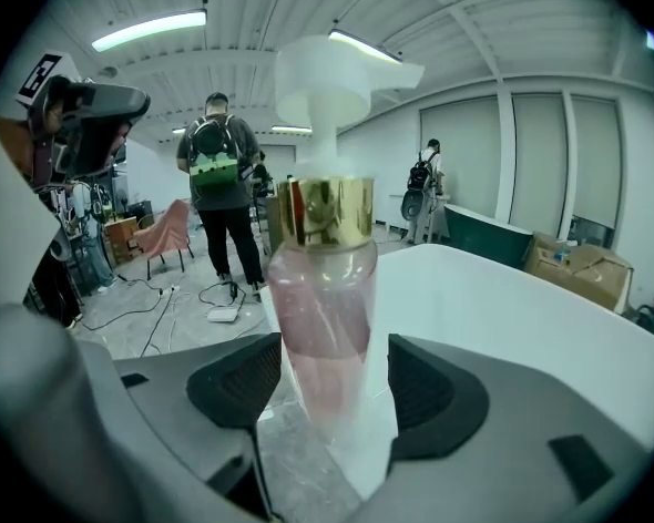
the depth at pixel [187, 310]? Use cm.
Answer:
About 118.0cm
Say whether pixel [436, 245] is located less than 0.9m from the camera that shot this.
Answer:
Yes
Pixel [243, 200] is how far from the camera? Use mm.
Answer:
About 1159mm
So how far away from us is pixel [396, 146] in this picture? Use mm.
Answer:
About 3158mm
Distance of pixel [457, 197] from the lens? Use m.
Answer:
About 2.387m
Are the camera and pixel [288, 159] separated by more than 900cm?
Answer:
No
